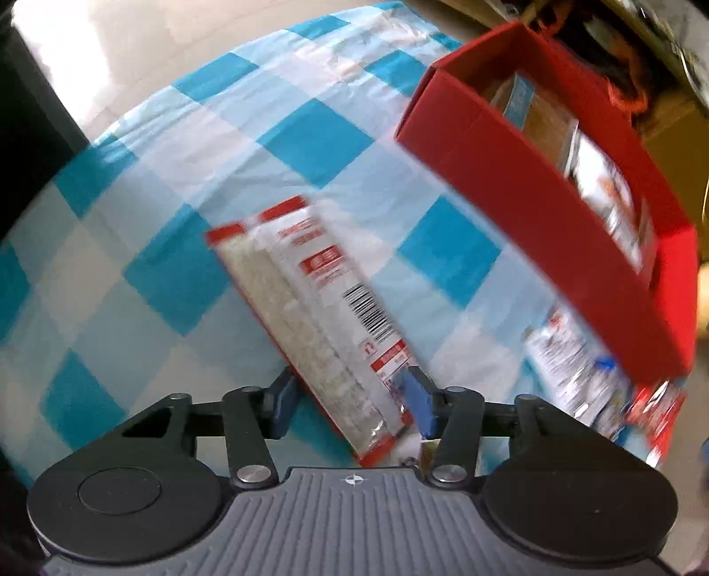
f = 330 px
Operator: I want to know how far the blue-checked cloth @ <155, 221> is from the point at <316, 391>. Round it.
Robot: approx. 14 cm
Operator: Let me know the depth of the barcode @ <368, 312>. Round it.
Robot: approx. 18 cm
Operator: How far away does the red box @ <554, 199> sit from the point where this was shot? Round it.
Robot: approx. 16 cm
Operator: How far is the point at <443, 552> from me, looking through this camera? Round it.
Robot: approx. 4 cm
Operator: Roughly how far is the red box @ <554, 199> from the point at <360, 227> in the actual scene? Round it.
Robot: approx. 12 cm
Operator: Range to the blue-checked cloth @ <155, 221>? Round it.
Robot: approx. 17 cm
Operator: Estimate depth: the point at <151, 392>. Round it.
Robot: approx. 15 cm
